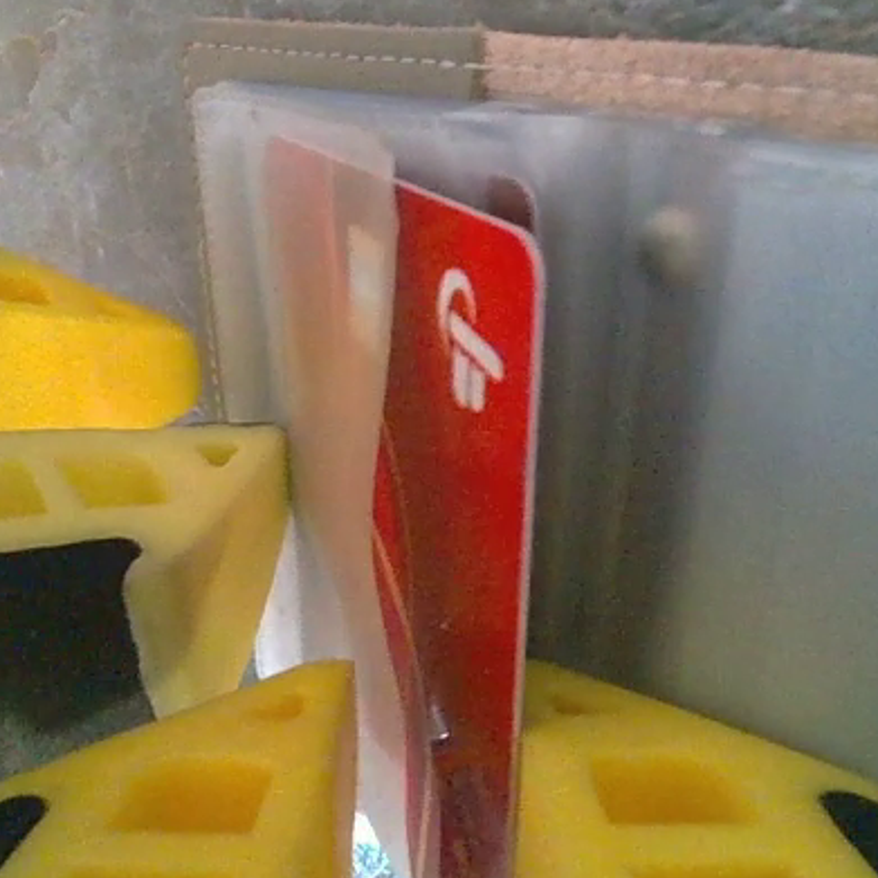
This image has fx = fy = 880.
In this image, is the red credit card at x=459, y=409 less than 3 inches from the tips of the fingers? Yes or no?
Yes.

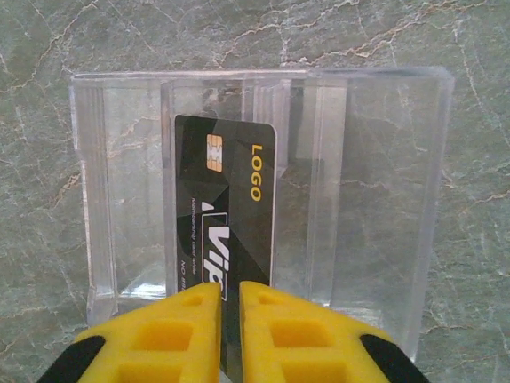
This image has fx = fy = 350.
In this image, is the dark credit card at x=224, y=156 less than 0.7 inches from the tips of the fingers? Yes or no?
No.

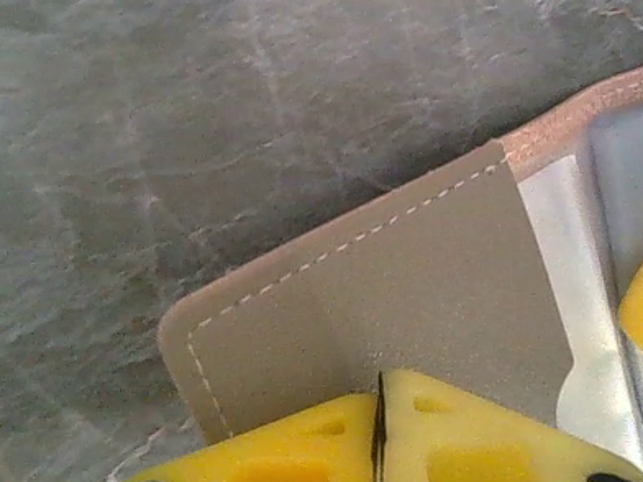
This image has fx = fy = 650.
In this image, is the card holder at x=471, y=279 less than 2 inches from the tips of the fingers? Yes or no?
Yes.

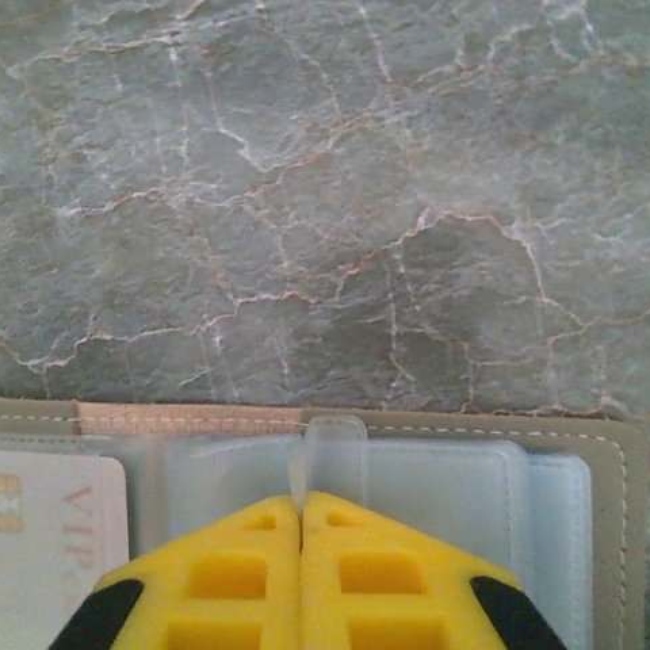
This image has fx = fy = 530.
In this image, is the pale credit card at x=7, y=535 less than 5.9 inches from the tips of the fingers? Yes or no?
Yes.

